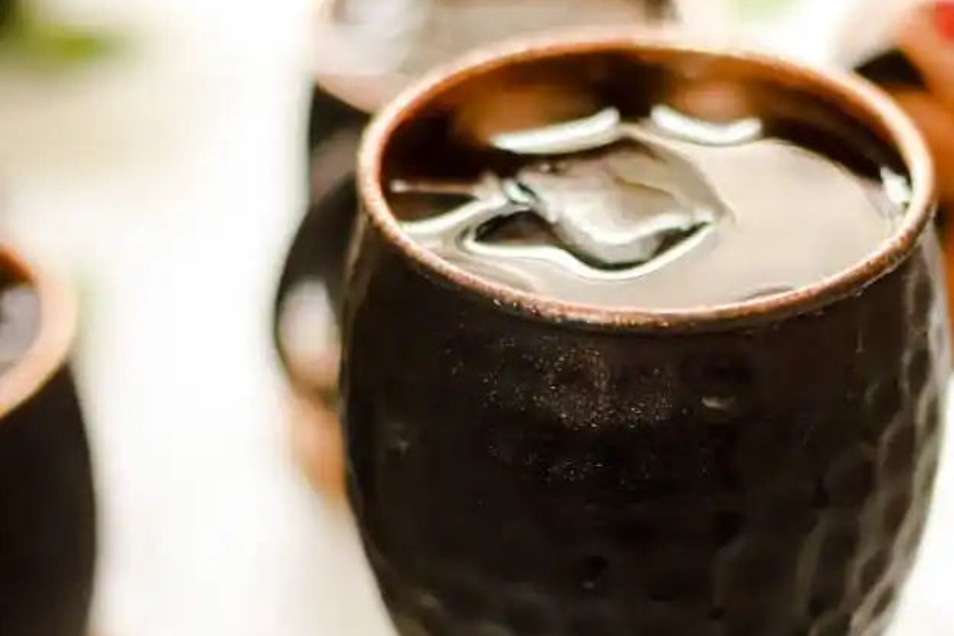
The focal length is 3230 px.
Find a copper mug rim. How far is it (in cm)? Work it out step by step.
Position in the image: (659, 48)
Opposite edges: (356, 162), (934, 185)
Span in the image = √((934 − 356)² + (185 − 162)²) = 578 px
Physical span ≈ 8.4 cm
Distance from the camera = focal length × physical span ÷ span in the image = 3230 × 8.4 ÷ 578 = 46.9 cm
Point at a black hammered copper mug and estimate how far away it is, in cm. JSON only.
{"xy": [642, 459], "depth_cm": 43.6}
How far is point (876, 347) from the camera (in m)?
0.45
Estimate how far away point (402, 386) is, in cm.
44.7
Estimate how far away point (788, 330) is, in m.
0.43
